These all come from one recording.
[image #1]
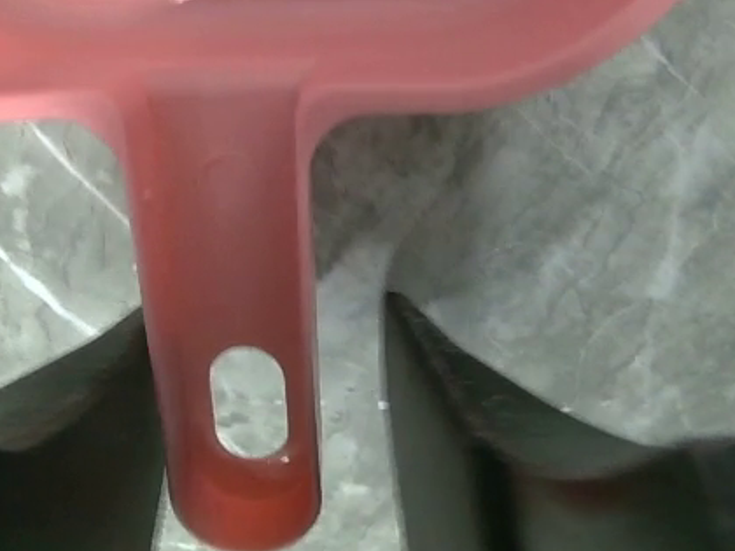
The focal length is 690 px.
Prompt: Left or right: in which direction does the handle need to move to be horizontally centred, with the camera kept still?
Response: Right.

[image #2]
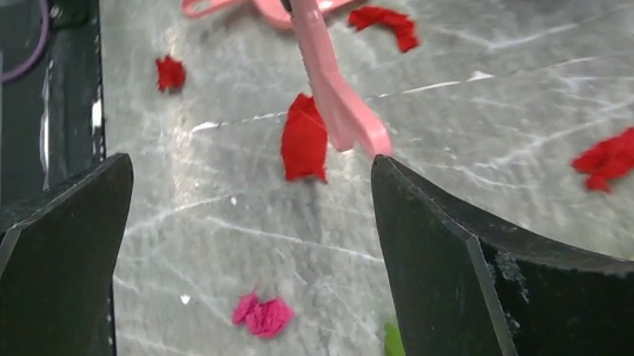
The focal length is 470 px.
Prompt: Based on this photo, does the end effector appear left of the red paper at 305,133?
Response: Yes.

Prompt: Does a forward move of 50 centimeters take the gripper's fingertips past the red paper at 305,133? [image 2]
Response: Yes.

